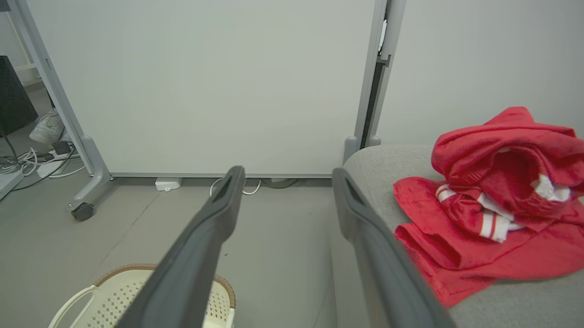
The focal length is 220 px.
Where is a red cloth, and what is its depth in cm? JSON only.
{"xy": [461, 260], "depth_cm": 20.7}
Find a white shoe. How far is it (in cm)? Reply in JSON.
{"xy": [47, 131], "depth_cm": 109.1}
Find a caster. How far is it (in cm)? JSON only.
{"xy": [84, 212], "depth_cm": 73.9}
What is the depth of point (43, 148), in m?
1.08
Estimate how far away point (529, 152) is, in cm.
23.1
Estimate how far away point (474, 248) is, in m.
0.23
